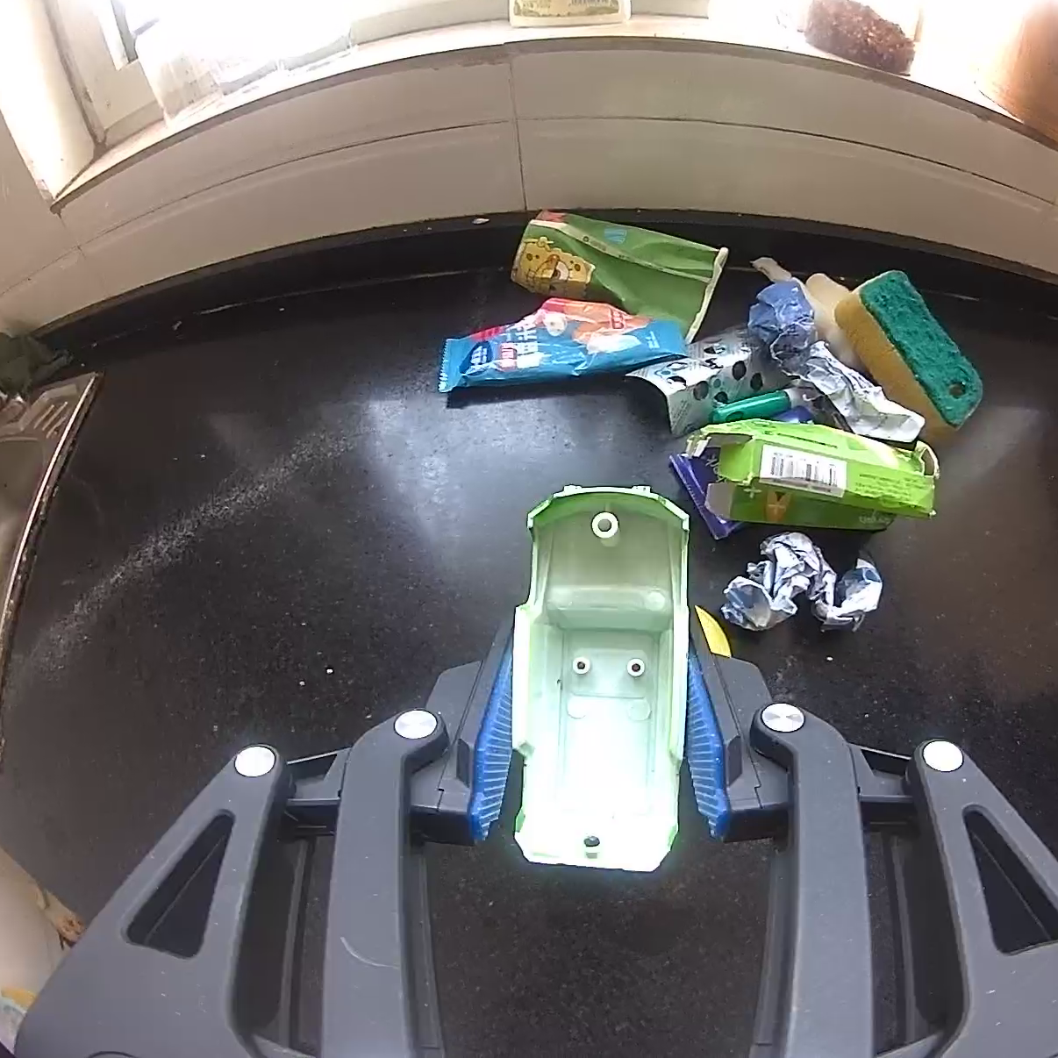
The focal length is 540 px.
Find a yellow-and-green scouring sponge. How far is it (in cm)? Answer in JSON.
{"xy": [904, 346], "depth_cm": 25.5}
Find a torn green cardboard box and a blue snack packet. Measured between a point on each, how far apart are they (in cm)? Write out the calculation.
Torn green cardboard box: pixel (776, 474), depth ~ 22.6 cm
Blue snack packet: pixel (568, 339), depth ~ 31.7 cm
Gap in the image plane ~ 12.6 cm
Depth gap = 31.7 - 22.6 = 9.1 cm
Distance = sqrt(gap in the image plane**2 + depth gap**2) = sqrt(12.6**2 + 9.1**2) = 15.5 cm
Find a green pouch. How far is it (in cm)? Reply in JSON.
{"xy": [568, 255], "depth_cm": 31.9}
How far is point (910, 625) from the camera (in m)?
0.24
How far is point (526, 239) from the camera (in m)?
0.32
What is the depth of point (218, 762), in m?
0.21
